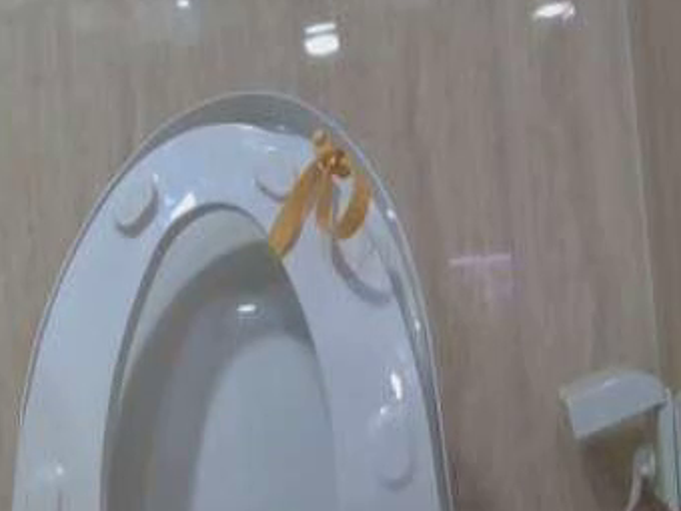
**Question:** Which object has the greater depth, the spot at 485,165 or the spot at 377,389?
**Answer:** the spot at 485,165

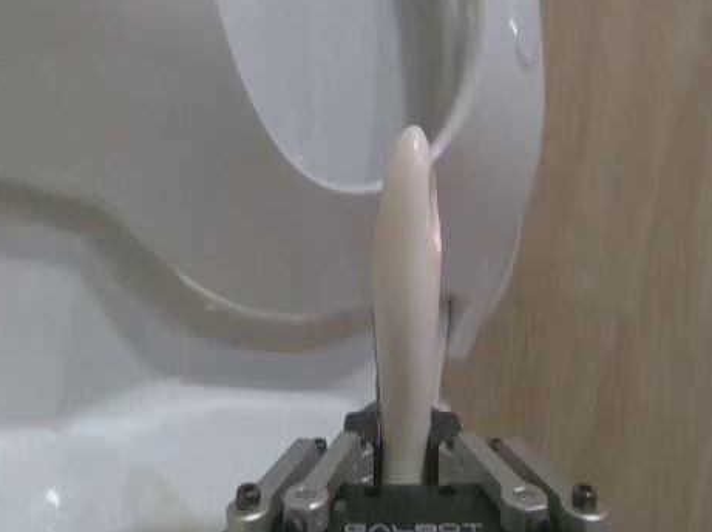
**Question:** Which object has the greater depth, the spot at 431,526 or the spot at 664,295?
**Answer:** the spot at 664,295

